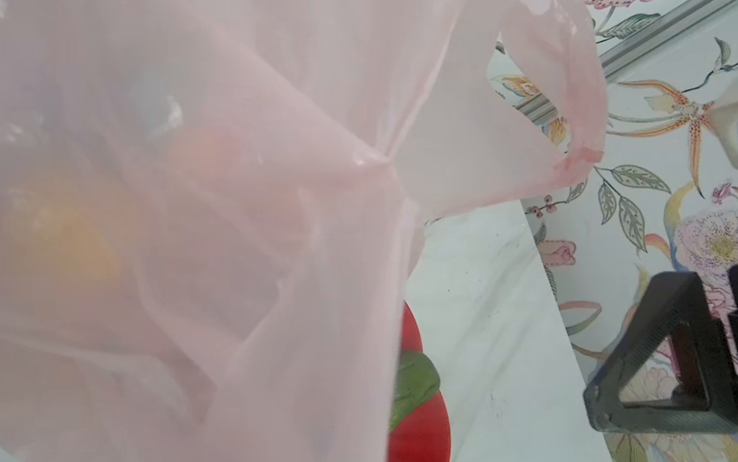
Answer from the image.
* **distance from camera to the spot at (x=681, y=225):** 75 cm
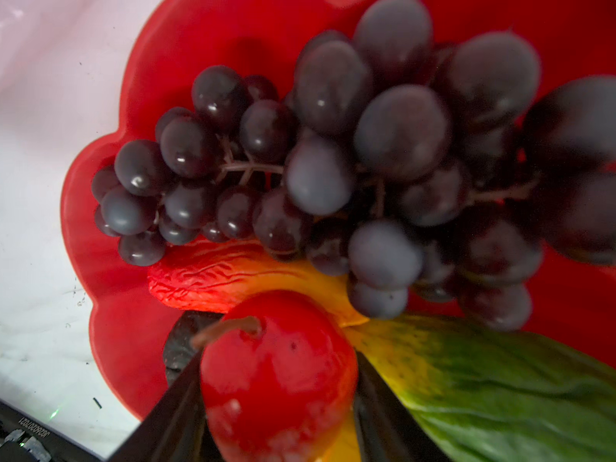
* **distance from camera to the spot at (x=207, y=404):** 7 cm
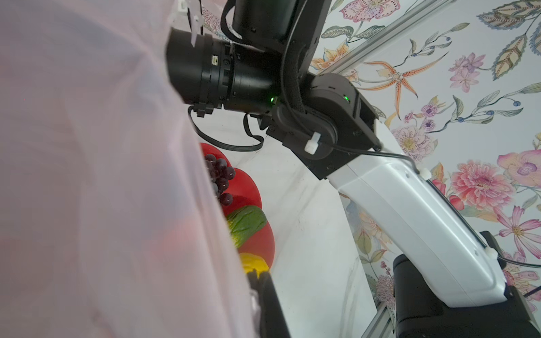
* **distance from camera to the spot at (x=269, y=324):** 7 cm
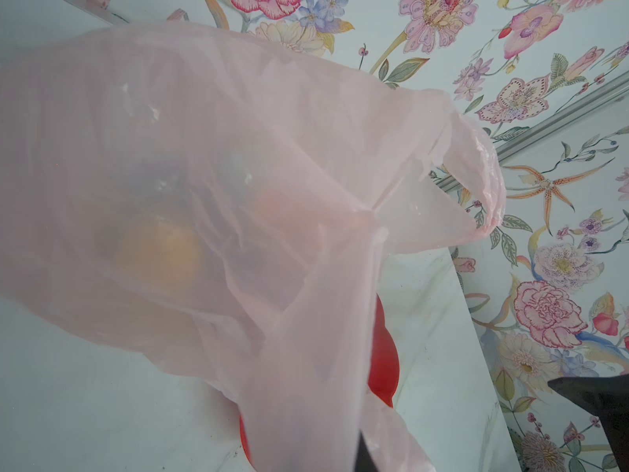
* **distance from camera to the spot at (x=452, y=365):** 56 cm
